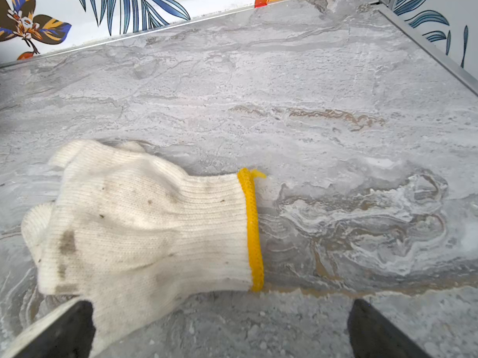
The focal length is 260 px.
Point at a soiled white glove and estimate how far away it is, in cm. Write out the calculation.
Location: (144, 236)
Endpoints: (37, 265), (253, 182)
Size in the image = √((253 − 37)² + (265 − 182)²) = 231 px
Real size ≈ 13.7 cm
Depth = focal length × real size / size in the image = 260 × 13.7 / 231 = 15.4 cm
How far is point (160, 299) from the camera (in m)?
0.14
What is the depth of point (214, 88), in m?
0.27
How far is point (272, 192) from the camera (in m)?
0.19
